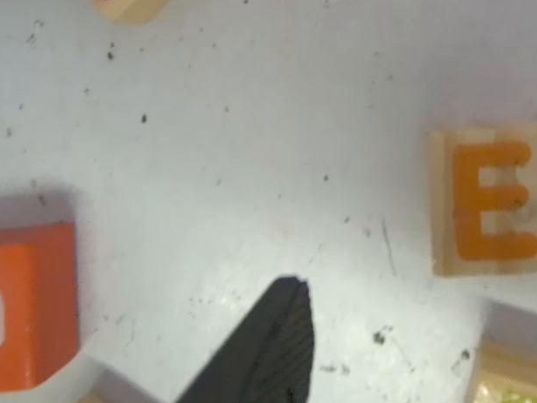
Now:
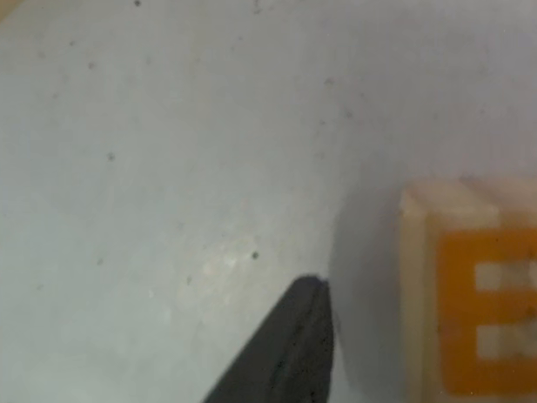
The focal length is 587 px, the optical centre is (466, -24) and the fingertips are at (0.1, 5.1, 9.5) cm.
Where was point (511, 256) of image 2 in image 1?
[503, 162]
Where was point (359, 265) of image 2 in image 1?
[398, 184]
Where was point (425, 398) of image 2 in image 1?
[445, 263]
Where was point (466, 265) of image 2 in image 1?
[472, 169]
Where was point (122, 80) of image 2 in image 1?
[234, 55]
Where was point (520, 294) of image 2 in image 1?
[510, 189]
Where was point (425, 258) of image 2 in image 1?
[444, 164]
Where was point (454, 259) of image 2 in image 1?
[464, 165]
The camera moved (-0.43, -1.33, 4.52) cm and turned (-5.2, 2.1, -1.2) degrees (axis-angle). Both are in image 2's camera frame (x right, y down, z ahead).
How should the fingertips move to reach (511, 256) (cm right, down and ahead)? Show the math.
Same point in image 1: (503, 162)
Lens distortion: small
Without the rotation = (503, 162) rotated by (5.2, -2.1, 1.2) degrees = (478, 105)
Disparity in y = 105 - 256 = -151 px
Pixels from centre = 105 - (-24) = 129 px
Depth = (focal length * move down - pixels from centre * move ahead) / disparity = (587 * (-1.33) - 129 * 4.52) / (-151) = (-780.71 - 583.08) / (-151) = -1363.79 / (-151) = 9.0 cm
Right of the camera ≈ 0.7 cm
Down from the camera ≈ 4.0 cm
Offset = (right, down, depth) - fingertips = (0.7, 4.0, 9.0) - (0.1, 5.1, 9.5) = (0.6, -1.1, -0.5) cm
Between the fingers? maybe
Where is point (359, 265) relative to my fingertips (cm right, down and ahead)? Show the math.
Same point in image 1: (398, 184)
Lens distortion: small
Without the rotation = (398, 184) rotated by (5.2, -2.1, 1.2) degrees = (375, 125)
Disparity in y = 125 - 265 = -140 px
Pixels from centre = 125 - (-24) = 149 px
Depth = (focal length * move down - pixels from centre * move ahead) / disparity = (587 * (-1.33) - 149 * 4.52) / (-140) = (-780.71 - 673.48) / (-140) = -1454.19 / (-140) = 10.4 cm
Right of the camera ≈ -1.9 cm
Down from the camera ≈ 4.8 cm
Offset = (right, down, depth) - fingertips = (-1.9, 4.8, 10.4) - (0.1, 5.1, 9.5) = (-2.0, -0.3, 0.9) cm
Between the fingers? maybe
